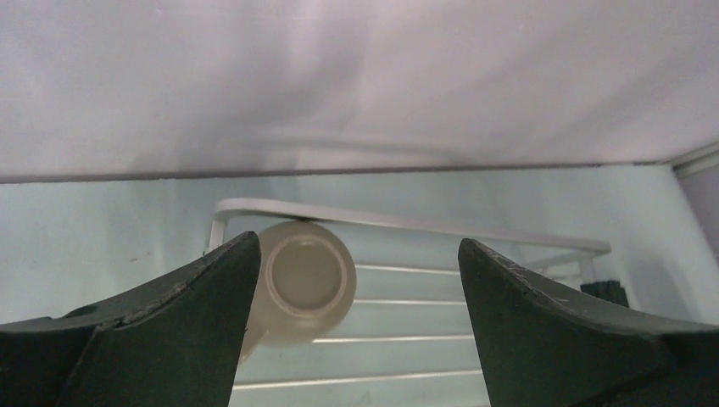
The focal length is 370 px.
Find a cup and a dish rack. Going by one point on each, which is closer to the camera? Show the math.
Cup: at (305, 288), depth ≈ 17.2 cm
Dish rack: at (275, 375), depth ≈ 24.3 cm
Depths: 17.2 < 24.3
Closer to the camera: cup
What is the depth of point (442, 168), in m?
0.37
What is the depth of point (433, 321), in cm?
30.5
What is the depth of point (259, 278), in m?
0.17
